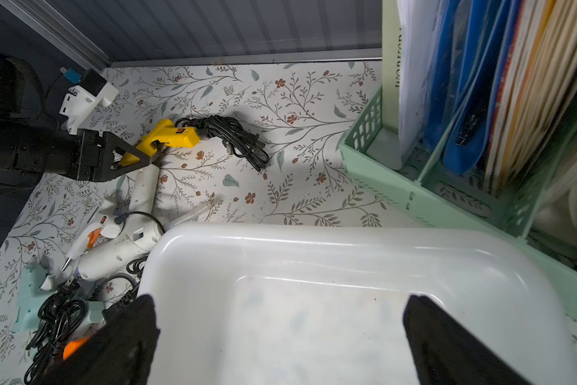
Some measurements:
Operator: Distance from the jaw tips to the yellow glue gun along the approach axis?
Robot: 35.2 cm
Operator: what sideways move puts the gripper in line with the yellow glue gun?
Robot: Left: 19.9 cm
